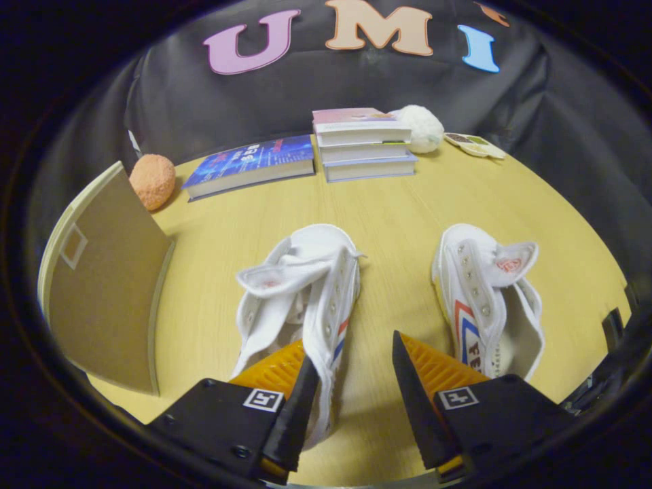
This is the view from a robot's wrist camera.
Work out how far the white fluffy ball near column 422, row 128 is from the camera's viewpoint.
15 in
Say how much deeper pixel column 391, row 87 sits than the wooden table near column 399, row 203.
8 in
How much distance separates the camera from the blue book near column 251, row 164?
15 in
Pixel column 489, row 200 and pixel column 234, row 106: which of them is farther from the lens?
Pixel column 234, row 106
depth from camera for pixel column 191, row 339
8 in
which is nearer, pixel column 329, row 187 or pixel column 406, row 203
Pixel column 406, row 203
